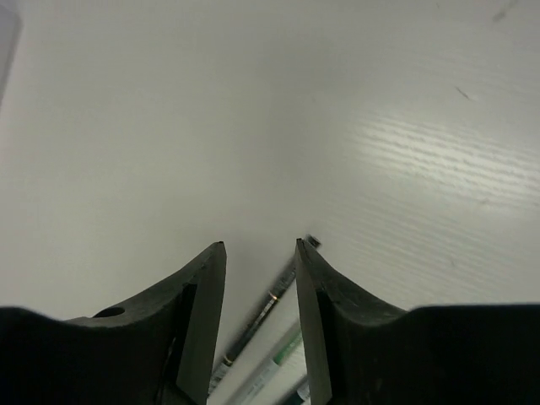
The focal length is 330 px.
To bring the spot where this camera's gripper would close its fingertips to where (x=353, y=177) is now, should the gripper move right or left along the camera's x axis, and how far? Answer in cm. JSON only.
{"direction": "right", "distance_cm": 6.0}

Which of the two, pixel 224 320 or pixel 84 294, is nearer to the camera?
pixel 224 320

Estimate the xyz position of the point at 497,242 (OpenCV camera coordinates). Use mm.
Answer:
(144, 24, 210)

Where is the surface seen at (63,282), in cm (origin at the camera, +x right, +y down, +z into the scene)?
(-16.8, 6.3, 26.7)

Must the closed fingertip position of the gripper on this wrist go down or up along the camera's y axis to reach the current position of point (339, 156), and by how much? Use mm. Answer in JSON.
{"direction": "up", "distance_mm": 52}

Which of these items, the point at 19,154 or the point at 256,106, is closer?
the point at 256,106

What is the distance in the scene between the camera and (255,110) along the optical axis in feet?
0.781

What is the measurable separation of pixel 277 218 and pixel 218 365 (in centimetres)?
11.7

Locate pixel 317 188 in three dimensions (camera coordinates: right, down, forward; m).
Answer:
(0.032, -0.011, 0.230)

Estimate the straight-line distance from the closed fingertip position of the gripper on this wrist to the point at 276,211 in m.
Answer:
0.088

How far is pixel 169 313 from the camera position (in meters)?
0.073

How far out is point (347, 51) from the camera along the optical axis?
0.744ft

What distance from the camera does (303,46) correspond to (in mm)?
232

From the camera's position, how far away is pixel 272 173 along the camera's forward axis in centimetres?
23.6

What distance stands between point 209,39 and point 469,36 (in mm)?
177

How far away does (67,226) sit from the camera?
0.266 m

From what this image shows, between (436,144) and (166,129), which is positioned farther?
(166,129)

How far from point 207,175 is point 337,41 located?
130 mm

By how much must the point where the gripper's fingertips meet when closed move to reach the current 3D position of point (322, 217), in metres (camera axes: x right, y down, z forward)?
(0.040, -0.011, 0.080)

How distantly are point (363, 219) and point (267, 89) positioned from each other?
113mm

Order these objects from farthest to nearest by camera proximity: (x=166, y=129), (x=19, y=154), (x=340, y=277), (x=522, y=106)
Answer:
1. (x=19, y=154)
2. (x=166, y=129)
3. (x=522, y=106)
4. (x=340, y=277)

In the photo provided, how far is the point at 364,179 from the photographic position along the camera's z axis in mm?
224

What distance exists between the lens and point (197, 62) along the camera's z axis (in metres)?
0.246

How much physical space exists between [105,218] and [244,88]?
0.481 ft

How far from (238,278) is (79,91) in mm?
195

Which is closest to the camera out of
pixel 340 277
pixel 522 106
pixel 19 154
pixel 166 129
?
pixel 340 277

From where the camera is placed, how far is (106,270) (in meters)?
0.260
